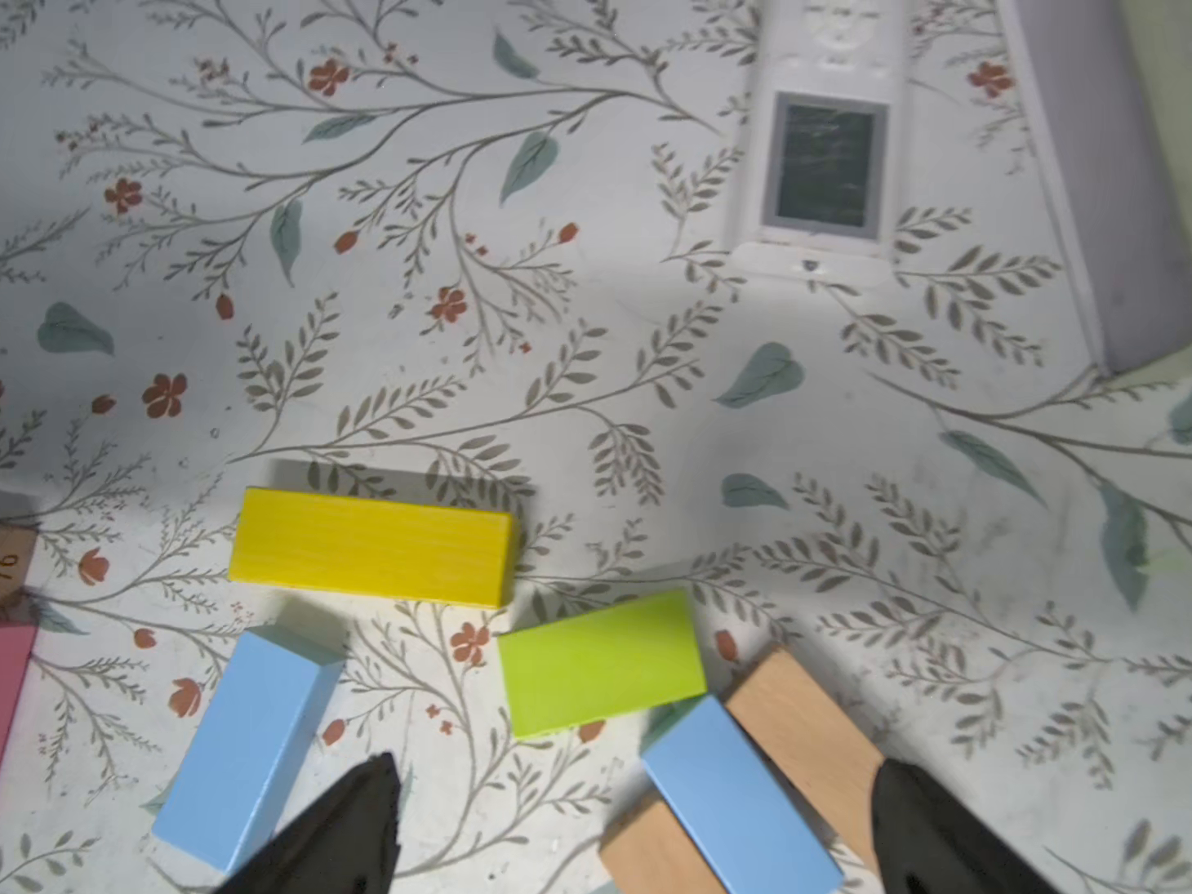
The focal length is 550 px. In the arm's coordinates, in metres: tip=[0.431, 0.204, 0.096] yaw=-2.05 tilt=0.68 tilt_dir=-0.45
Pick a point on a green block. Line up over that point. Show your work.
Green block: pixel (601, 660)
Spot straight below the gripper: (651, 714)
Gap right in the picture: about -0.016 m
Gap up in the picture: about 0.014 m
Picture right, in the arm's axes = (cos(yaw), sin(yaw)) = (cos(-2.05), sin(-2.05)) = (-0.461, -0.887)
Picture up, in the arm's axes = (-sin(yaw), cos(yaw)) = (0.887, -0.461)
Move = gap right * picture right + gap up * picture up = -0.016 * (-0.461, -0.887) + 0.014 * (0.887, -0.461) = (0.020, 0.008) m
Goal = tip + move = (0.431, 0.204) + (0.020, 0.008) = (0.451, 0.212) m
Length of the move = sqrt(0.020^2 + 0.008^2) = 0.022 m
Already lined up (within 0.02 m)? 0.022 >= 0.02, so no
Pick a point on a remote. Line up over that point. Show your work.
Remote: pixel (820, 153)
Spot straight below the gripper: (651, 714)
Gap right in the picture: about 0.056 m
Gap up in the picture: about 0.174 m
Picture right, in the arm's axes = (cos(yaw), sin(yaw)) = (cos(-2.05), sin(-2.05)) = (-0.461, -0.887)
Picture up, in the arm's axes = (-sin(yaw), cos(yaw)) = (0.887, -0.461)
Move = gap right * picture right + gap up * picture up = 0.056 * (-0.461, -0.887) + 0.174 * (0.887, -0.461) = (0.129, -0.130) m
Goal = tip + move = (0.431, 0.204) + (0.129, -0.130) = (0.560, 0.074) m
Length of the move = sqrt(0.129^2 + (-0.130)^2) = 0.183 m
Already lined up (within 0.02 m)? 0.183 >= 0.02, so no
